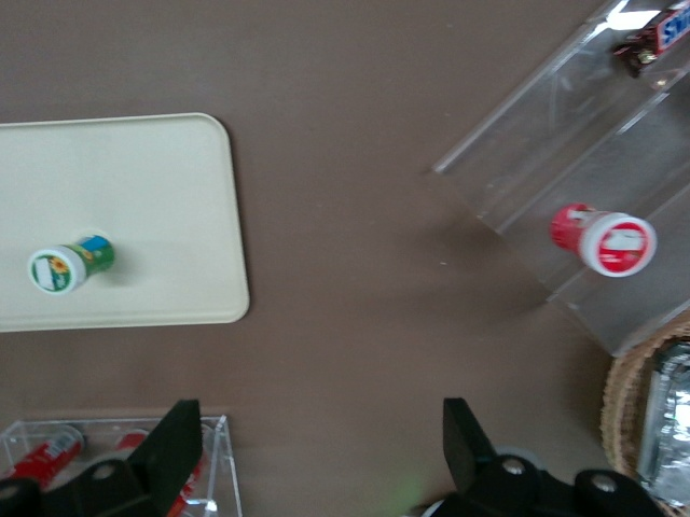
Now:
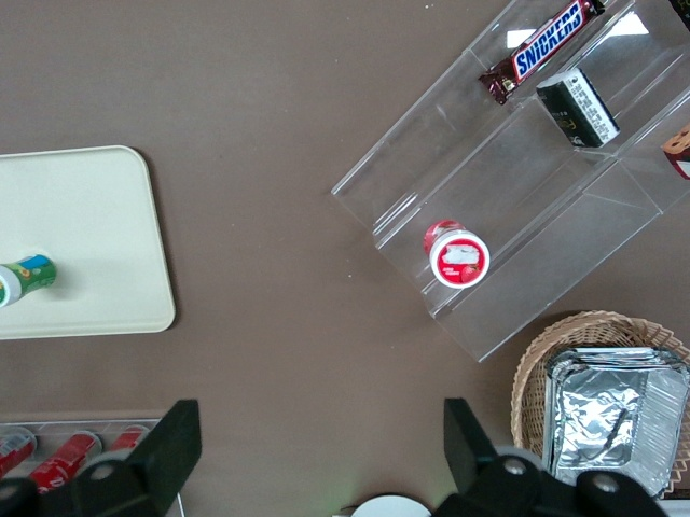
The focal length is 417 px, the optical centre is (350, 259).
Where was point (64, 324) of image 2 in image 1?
[120, 313]
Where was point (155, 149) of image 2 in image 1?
[237, 118]
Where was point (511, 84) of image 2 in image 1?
[649, 56]
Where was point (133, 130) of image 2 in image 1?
[213, 97]
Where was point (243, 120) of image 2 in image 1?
[340, 88]
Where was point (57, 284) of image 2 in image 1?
[115, 269]
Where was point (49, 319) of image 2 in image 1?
[103, 307]
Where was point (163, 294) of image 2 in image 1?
[235, 281]
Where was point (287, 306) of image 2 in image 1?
[372, 295]
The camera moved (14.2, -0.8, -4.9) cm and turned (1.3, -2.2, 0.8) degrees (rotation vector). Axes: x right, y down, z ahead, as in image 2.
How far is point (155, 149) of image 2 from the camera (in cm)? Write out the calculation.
In image 1: (237, 118)
Lens distortion: small
With the camera's turn undone = (237, 118) rotated by (-1.3, 2.2, -0.8) degrees = (253, 131)
Disparity in x = 253 - 155 = 98 px
Pixels from centre = 253 - 350 = -97 px
Depth = (focal length · move right - pixels from centre · move ahead) / disparity = (417 · 14.2 - (-97) · (-4.9)) / 98 = (5921.4 - 475.3) / 98 = 5446.1 / 98 = 55.6 cm
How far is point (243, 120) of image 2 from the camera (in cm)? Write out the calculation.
In image 1: (340, 88)
Lens distortion: small
With the camera's turn undone = (340, 88) rotated by (-1.3, 2.2, -0.8) degrees = (354, 99)
Disparity in x = 354 - 243 = 111 px
Pixels from centre = 354 - 350 = 4 px
Depth = (focal length · move right - pixels from centre · move ahead) / disparity = (417 · 14.2 - 4 · (-4.9)) / 111 = (5921.4 - (-19.6)) / 111 = 5941 / 111 = 53.5 cm
